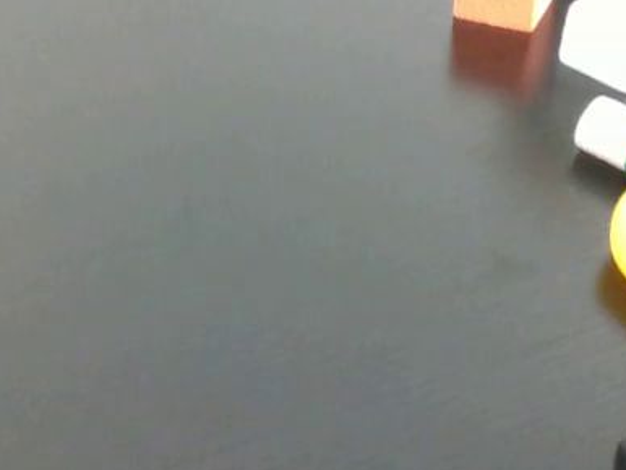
How much farther away does the point at <557, 172> sit than the point at <497, 324>? Answer in a sentence.

The additional distance from the camera to the point at <557, 172>, beyond the point at <497, 324>, is 5.5 cm.

In this picture, how far from the camera is the point at <271, 102>? Answer in a sentence.

Measured from the camera, the point at <271, 102> is 40.9 cm away.

how far is it the point at <474, 8> to the point at <557, 172>
Reply in plain English.

Straight-line distance, the point at <474, 8> to the point at <557, 172>: 11.2 cm.

Depth ordering question: the point at <474, 8> in front of the point at <463, 276> relative to the camera?

no

How far is the point at <253, 83> from me, looking through this camera? Answer in a sentence.

The distance between the lens and the point at <253, 83> is 41.9 cm.

Could you estimate how far the point at <338, 88> is from the camera? Answer in a sentence.

The range from the camera to the point at <338, 88> is 41.4 cm.

